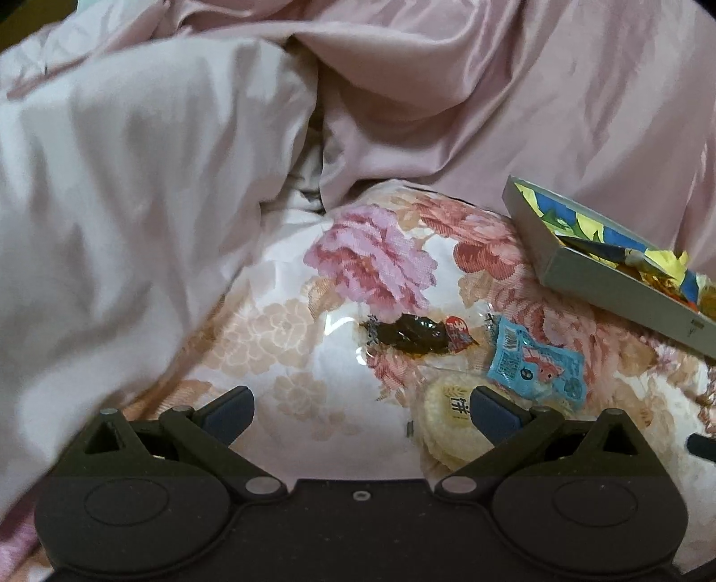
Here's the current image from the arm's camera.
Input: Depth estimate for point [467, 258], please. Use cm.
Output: 25.8 centimeters
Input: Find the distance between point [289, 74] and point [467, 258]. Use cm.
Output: 21.1 centimeters
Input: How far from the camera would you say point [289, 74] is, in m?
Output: 0.218 meters
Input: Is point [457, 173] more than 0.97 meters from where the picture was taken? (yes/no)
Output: No
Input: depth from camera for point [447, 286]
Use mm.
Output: 264 millimeters
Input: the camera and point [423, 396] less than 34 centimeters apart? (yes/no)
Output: Yes
